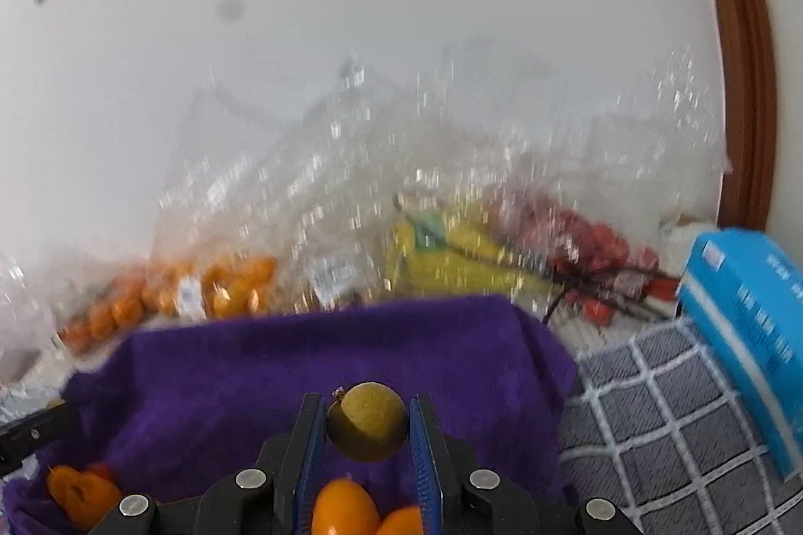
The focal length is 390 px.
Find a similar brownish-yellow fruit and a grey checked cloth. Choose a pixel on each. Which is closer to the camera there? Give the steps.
Similar brownish-yellow fruit: pixel (368, 421), depth ≈ 11.7 cm
Grey checked cloth: pixel (675, 445), depth ≈ 14.9 cm
Compare the depths: 11.7 < 14.9
Closer: similar brownish-yellow fruit
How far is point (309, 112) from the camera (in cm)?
33.1
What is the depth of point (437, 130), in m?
0.233
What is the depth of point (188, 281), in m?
0.369
